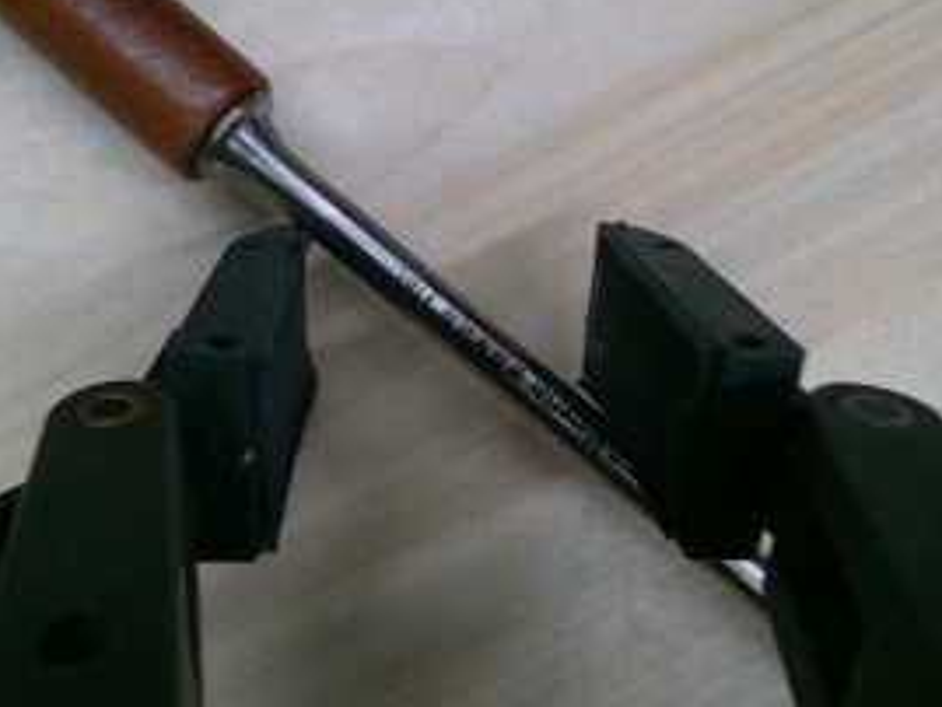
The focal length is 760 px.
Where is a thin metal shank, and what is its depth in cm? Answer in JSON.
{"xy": [243, 148], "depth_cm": 8.9}
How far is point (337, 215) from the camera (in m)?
0.09
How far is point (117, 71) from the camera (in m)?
0.10
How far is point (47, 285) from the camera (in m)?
0.11
